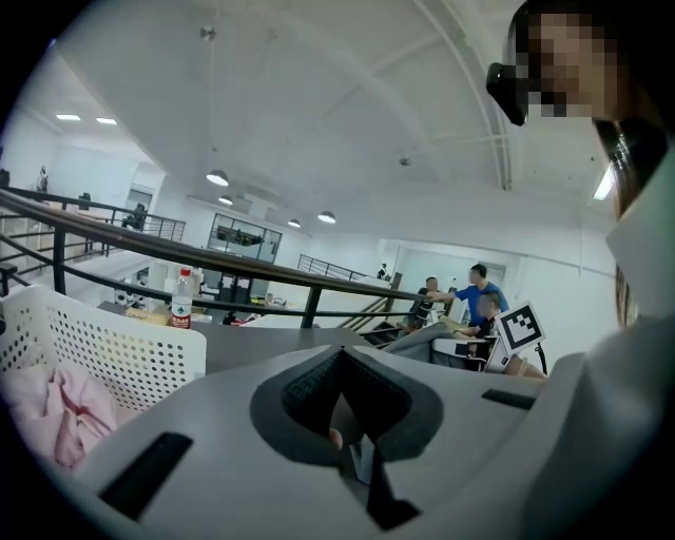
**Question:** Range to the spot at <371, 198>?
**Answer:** 479.6 cm.

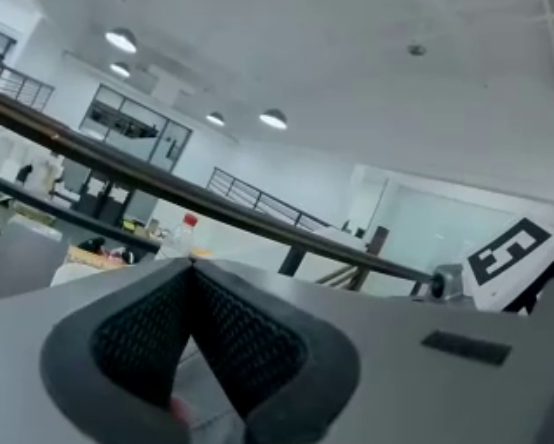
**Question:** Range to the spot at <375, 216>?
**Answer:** 579.2 cm.

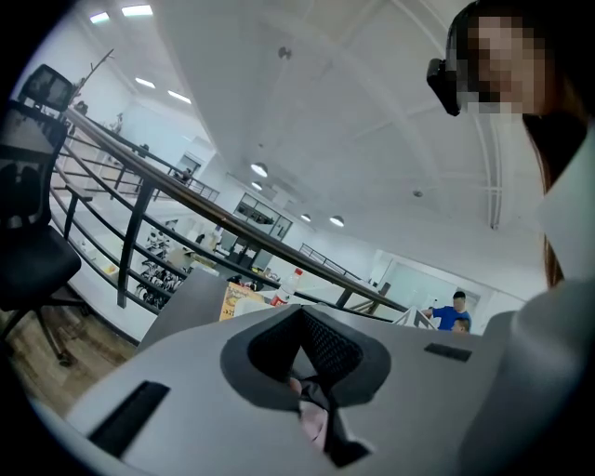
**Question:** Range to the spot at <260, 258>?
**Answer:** 841.6 cm.

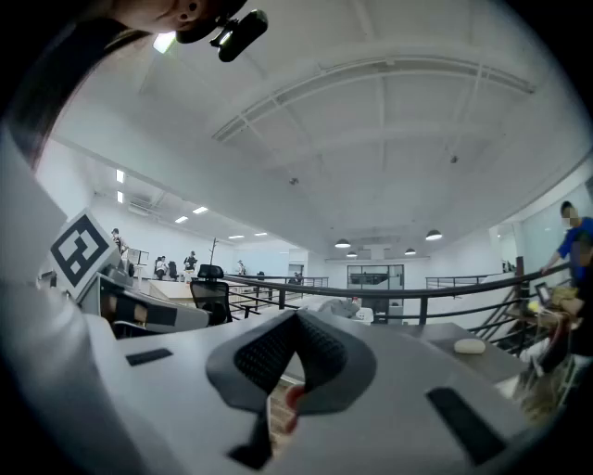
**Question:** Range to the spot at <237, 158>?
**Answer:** 261.5 cm.

